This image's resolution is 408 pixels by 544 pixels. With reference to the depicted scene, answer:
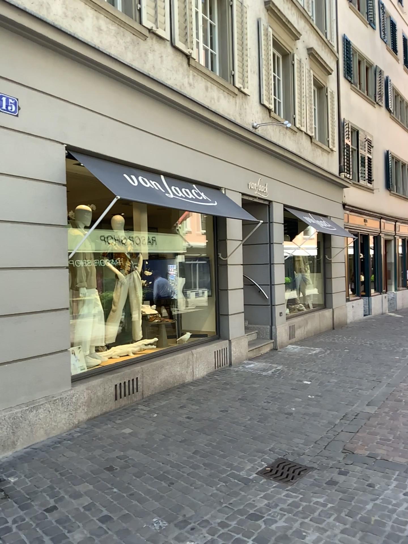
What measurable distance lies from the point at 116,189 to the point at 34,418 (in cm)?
241

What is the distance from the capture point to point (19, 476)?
347cm

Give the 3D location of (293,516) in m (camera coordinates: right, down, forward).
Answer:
(0.57, 1.58, 2.92)

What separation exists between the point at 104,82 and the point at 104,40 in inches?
15.9

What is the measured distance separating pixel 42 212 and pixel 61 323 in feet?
3.48

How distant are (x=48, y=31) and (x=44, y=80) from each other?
16.6 inches

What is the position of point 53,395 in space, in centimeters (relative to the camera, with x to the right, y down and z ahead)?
(-143, 118, 428)

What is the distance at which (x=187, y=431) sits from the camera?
4348 millimetres

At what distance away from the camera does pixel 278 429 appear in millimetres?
4461

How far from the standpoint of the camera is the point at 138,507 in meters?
3.04

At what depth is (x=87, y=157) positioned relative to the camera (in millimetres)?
4586

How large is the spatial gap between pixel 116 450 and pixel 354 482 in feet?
6.38

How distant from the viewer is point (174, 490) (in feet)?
10.7

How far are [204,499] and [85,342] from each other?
7.35ft

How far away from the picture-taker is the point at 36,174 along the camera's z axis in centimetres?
416

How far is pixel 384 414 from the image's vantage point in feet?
15.6

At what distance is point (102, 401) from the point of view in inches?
191

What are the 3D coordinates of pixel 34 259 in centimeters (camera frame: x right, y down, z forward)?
(-156, -10, 413)
